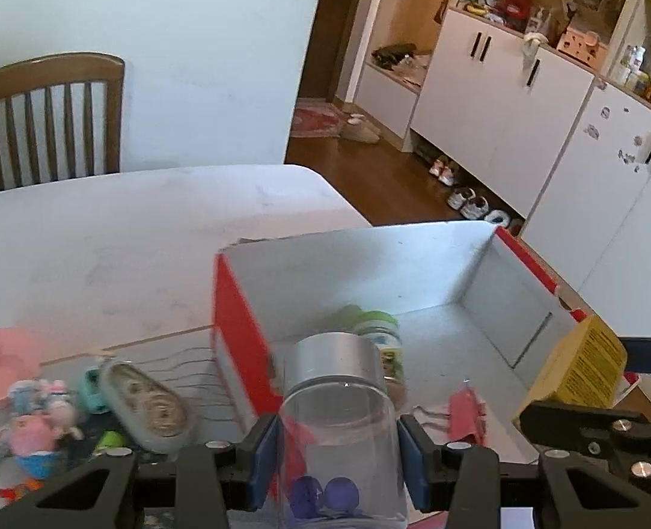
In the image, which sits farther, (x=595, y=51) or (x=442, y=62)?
(x=442, y=62)

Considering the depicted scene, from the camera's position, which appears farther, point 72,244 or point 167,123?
point 167,123

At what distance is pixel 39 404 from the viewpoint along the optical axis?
0.260m

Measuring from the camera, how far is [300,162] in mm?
2370

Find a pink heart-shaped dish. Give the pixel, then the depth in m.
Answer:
[2,360], 0.292 m

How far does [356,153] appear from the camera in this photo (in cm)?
260.5

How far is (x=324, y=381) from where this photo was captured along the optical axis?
0.468 ft

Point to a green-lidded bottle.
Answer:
[376,329]

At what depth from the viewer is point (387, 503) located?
0.112 metres

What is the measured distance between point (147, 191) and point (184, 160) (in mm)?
811

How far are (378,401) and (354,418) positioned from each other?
1.1cm

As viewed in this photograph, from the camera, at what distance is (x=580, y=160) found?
1.685m

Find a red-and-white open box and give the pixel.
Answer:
(246, 336)

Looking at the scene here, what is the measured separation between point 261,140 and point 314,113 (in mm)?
1626

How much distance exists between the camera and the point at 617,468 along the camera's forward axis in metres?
0.107

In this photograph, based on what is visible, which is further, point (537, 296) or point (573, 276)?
point (573, 276)

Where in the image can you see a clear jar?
(342, 431)

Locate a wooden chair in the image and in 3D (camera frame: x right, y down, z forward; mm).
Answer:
(41, 119), at (-737, -400, 967)

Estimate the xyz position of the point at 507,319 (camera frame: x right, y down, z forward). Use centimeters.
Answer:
(18.2, 5.2, 42.3)

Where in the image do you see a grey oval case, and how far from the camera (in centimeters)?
(147, 406), 29.2 centimeters

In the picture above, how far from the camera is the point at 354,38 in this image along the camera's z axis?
2.831 metres

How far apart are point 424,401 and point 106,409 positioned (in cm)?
26.4

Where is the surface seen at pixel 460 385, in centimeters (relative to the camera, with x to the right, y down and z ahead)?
(12.6, 11.1, 39.6)
